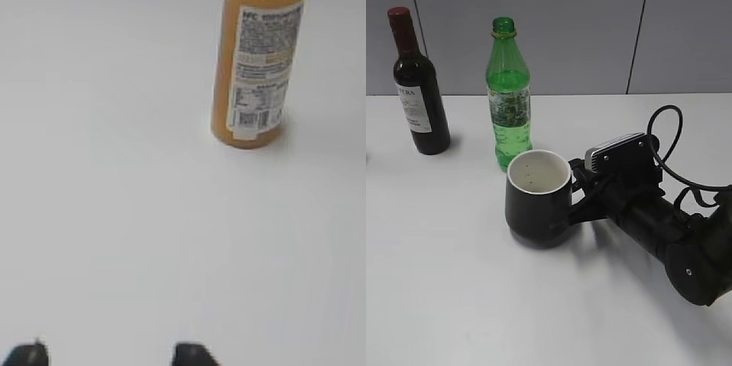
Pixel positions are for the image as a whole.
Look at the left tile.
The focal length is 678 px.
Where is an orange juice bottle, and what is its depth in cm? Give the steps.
Position in the image: (257, 42)
Opposite edges: (223, 19), (299, 28)
Span in the image = sqrt((299 - 223)^2 + (28 - 19)^2) = 77 px
Actual span: about 5.0 cm
Distance = focal length * actual span / span in the image = 678 * 5.0 / 77 = 44.0 cm
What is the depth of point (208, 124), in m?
0.538
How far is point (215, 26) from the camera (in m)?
0.637
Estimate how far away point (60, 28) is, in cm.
64.0
